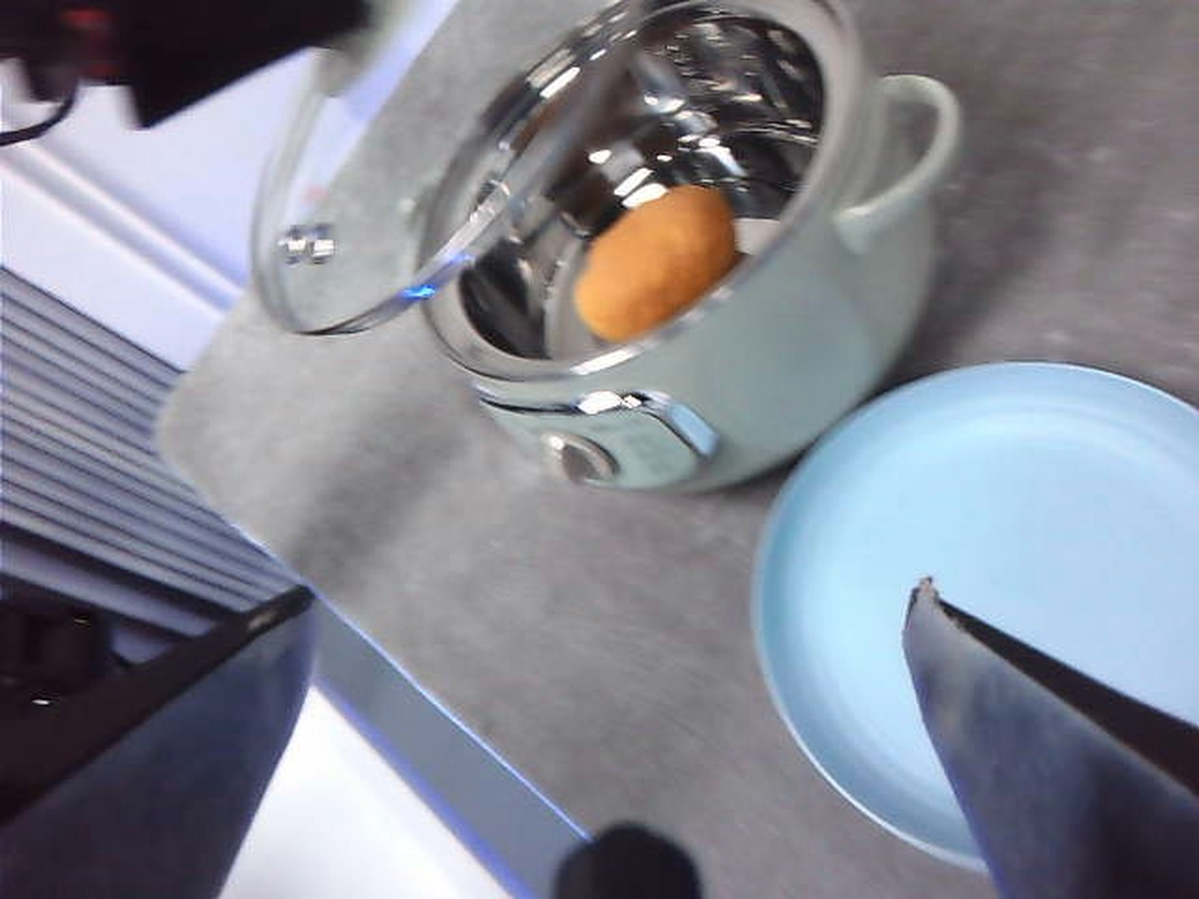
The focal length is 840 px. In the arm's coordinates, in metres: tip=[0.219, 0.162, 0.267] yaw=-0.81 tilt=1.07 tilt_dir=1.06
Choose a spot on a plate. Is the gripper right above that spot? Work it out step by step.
Plate: at (1035, 486)
Where the gripper would land: (929, 870)
Gap right in the image ≈ 0.075 m
Gap up in the image ≈ 0.140 m
Image right, in the arm's axes = (cos(yaw), sin(yaw)) = (cos(-0.81), sin(-0.81)) = (0.689, -0.724)
Image up, in the arm's axes = (-sin(yaw), cos(yaw)) = (0.724, 0.689)
Move = gap right × image right + gap up × image up = 0.075 × (0.689, -0.724) + 0.140 × (0.724, 0.689) = (0.153, 0.042) m
Goal = tip + move = (0.219, 0.162) + (0.153, 0.042) = (0.372, 0.204) m
Distance to move = √(0.153² + 0.042²) = 0.159 m
Lined up (within 0.02 m)? 0.159 ≥ 0.02, so no
